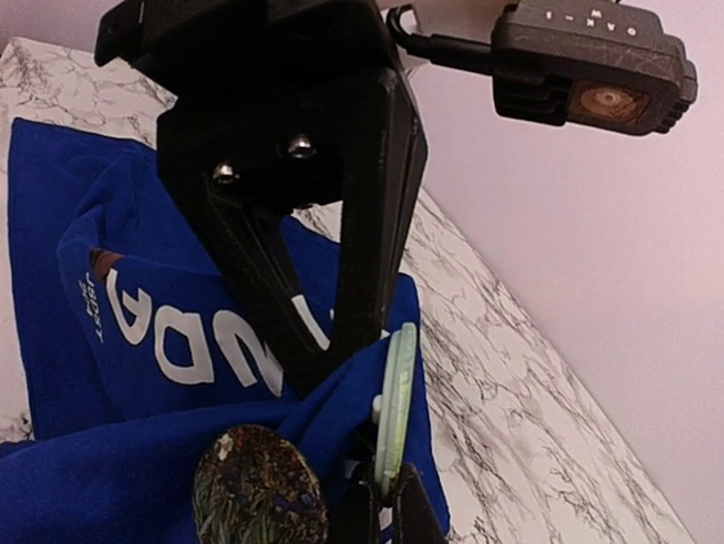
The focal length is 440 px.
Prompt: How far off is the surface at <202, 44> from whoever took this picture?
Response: approximately 8.0 cm

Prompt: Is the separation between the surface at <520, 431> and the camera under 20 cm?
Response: no

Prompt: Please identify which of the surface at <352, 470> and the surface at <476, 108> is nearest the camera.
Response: the surface at <352, 470>

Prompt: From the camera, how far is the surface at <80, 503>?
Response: approximately 9.6 cm

